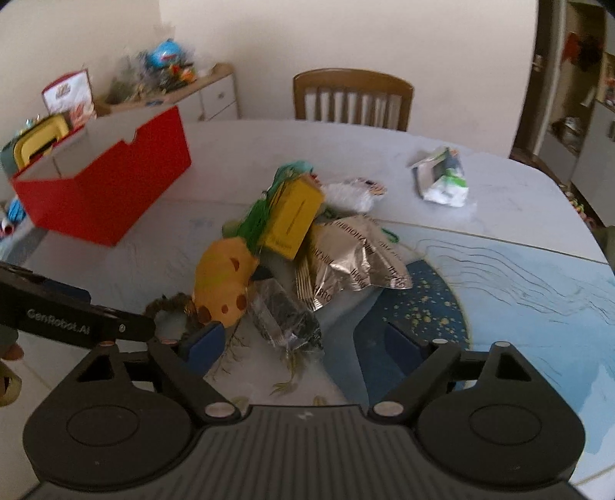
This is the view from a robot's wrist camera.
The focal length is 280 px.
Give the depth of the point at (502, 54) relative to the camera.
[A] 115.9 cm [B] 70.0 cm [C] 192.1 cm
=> B
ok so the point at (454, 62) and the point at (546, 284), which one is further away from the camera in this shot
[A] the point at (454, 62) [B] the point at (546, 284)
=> A
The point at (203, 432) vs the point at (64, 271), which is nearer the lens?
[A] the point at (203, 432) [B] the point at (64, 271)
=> A
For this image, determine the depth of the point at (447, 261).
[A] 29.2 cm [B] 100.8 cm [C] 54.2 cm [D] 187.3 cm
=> A
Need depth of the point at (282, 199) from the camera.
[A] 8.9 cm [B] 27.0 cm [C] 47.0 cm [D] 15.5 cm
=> B
